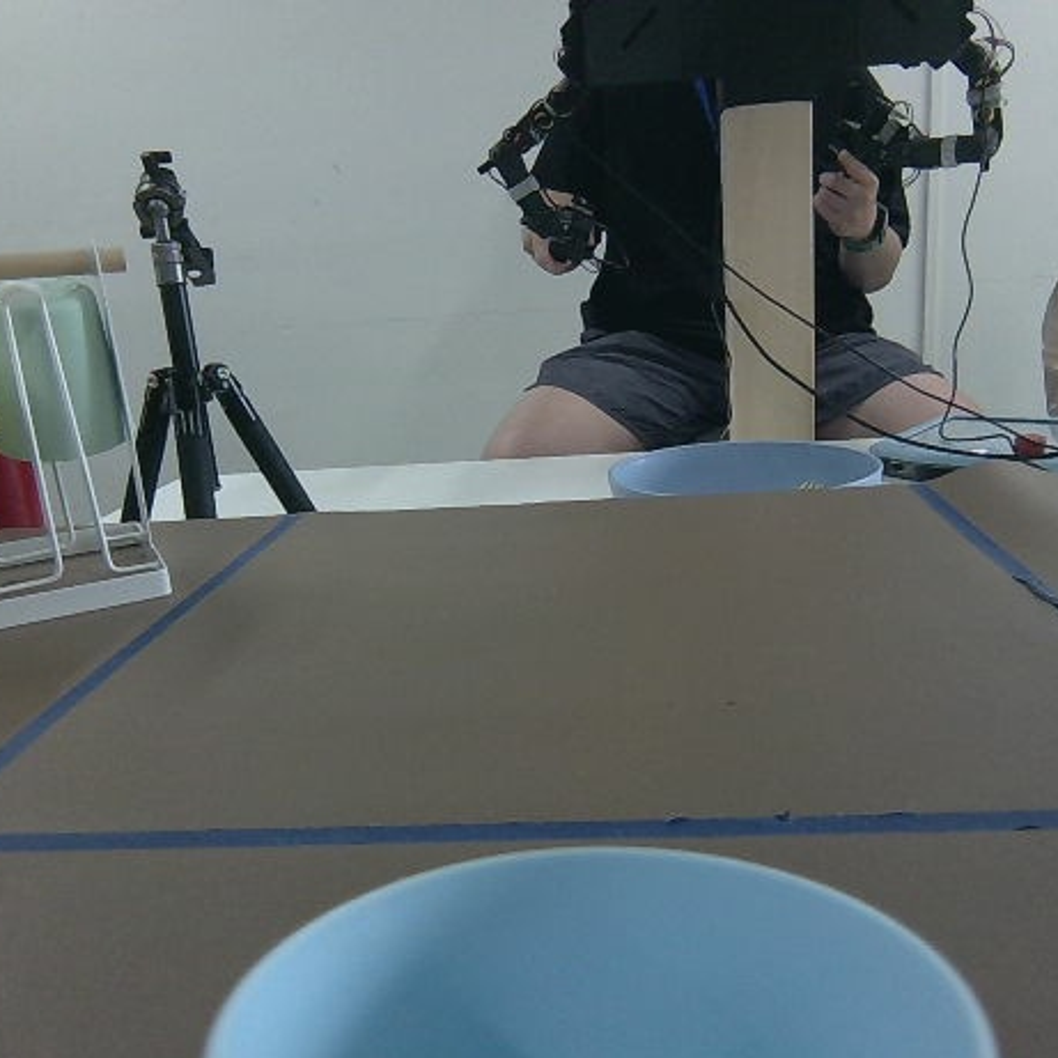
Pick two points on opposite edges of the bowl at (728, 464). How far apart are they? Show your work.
Physical size ≈ 19.7 cm
Opposite edges: (608, 473), (877, 459)
Apparent size = √((877 - 608)² + (473 - 459)²) = 269 px
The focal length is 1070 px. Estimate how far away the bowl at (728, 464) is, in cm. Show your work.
Distance from the camera = focal length · physical size / apparent size = 1070 · 19.7 / 269 = 78.4 cm
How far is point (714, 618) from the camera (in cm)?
46.6
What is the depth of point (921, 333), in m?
2.488
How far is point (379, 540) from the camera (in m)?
0.635
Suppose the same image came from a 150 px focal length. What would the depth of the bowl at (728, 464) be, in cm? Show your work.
Distance from the camera = focal length · physical size / apparent size = 150 · 19.7 / 269 = 11.0 cm
